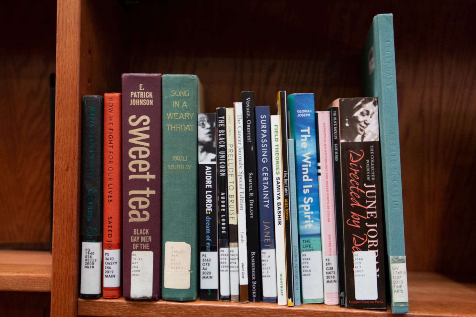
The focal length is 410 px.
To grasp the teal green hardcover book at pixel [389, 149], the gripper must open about 0.7 inches.
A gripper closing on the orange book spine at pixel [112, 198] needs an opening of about 0.7 inches.
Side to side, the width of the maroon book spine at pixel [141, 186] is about 1.5 inches.
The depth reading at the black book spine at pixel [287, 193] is 17.1 inches.
